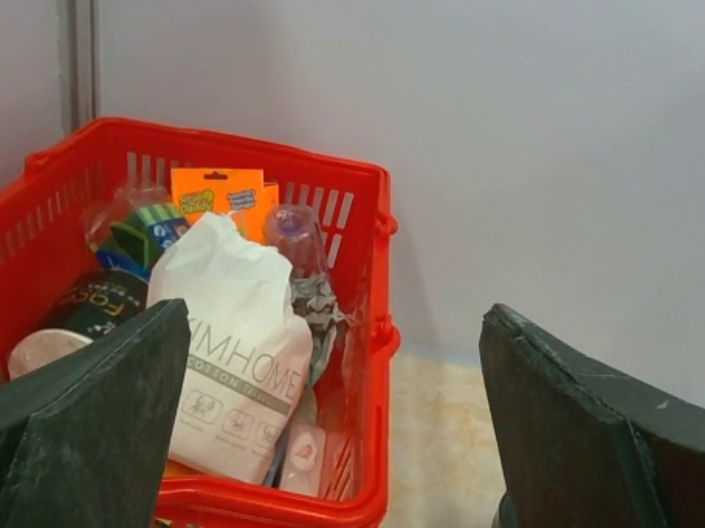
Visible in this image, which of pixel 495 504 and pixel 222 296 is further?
pixel 495 504

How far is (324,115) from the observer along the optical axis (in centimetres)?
64.3

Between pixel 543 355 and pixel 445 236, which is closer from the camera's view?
pixel 543 355

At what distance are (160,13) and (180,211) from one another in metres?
0.205

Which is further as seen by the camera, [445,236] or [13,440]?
[445,236]

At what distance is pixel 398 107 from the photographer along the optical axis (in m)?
0.634

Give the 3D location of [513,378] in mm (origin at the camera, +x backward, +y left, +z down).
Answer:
(-122, -32, 23)

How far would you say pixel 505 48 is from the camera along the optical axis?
596mm

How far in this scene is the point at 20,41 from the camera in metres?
0.533

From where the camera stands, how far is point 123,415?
0.105 metres

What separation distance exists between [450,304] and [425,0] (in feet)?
1.157

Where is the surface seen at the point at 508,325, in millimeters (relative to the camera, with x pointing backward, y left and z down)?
(-127, -32, 13)

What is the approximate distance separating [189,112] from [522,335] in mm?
601

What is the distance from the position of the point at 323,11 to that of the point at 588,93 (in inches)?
10.99

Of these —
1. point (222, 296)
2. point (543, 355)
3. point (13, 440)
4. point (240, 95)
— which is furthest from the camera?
point (240, 95)

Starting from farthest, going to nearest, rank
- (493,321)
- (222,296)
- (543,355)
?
1. (222,296)
2. (493,321)
3. (543,355)

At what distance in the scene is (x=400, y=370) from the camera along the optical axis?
0.741 meters

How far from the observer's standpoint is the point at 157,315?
0.131m

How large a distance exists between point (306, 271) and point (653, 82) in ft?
1.286

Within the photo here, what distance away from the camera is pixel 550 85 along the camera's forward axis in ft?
2.006

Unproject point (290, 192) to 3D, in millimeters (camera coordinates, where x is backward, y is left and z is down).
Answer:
(-651, 67, -77)

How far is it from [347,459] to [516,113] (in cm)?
42.4

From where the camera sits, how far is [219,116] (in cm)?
65.2
